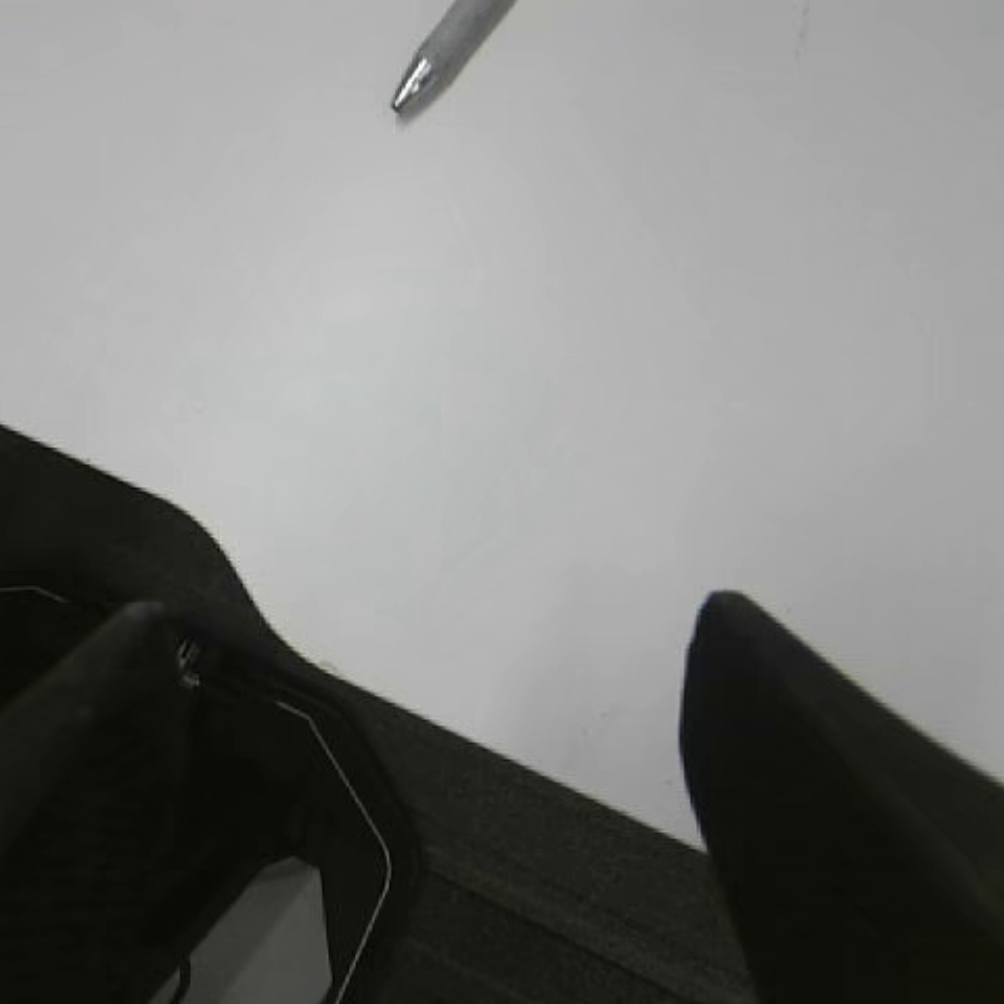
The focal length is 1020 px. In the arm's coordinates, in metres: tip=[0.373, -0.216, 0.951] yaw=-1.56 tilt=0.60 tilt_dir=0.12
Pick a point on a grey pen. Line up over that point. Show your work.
Grey pen: pixel (444, 53)
Where the gripper would land: (468, 654)
Error right in the picture: about -0.005 m
Error up in the picture: about 0.177 m
Picture right, in the arm's axes = (cos(yaw), sin(yaw)) = (cos(-1.56), sin(-1.56)) = (0.011, -1.000)
Picture up, in the arm's axes = (-sin(yaw), cos(yaw)) = (1.000, 0.011)
Move = error right * picture right + error up * picture up = -0.005 * (0.011, -1.000) + 0.177 * (1.000, 0.011) = (0.177, 0.007) m
New position = tip + move = (0.373, -0.216) + (0.177, 0.007) = (0.550, -0.209) m
Distance to move = sqrt(0.177^2 + 0.007^2) = 0.177 m
Lined up before the move (within 0.02 m)? 0.177 >= 0.02, so no
